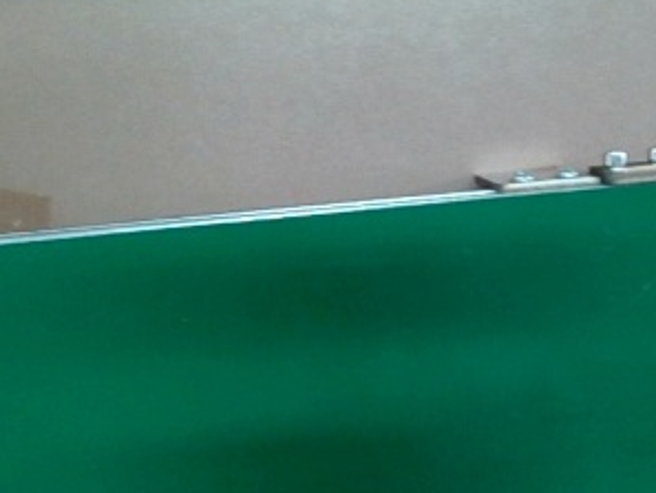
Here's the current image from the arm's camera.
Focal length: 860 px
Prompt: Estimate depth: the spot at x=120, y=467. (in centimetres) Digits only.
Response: 30.1

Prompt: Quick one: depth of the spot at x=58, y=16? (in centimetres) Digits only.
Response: 34.9

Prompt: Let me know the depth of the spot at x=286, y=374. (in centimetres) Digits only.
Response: 29.0

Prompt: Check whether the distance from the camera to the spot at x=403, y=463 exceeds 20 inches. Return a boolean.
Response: false

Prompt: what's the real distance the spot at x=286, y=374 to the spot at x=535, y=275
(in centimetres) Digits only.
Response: 9.0

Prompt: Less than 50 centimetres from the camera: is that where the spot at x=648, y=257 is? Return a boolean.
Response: true

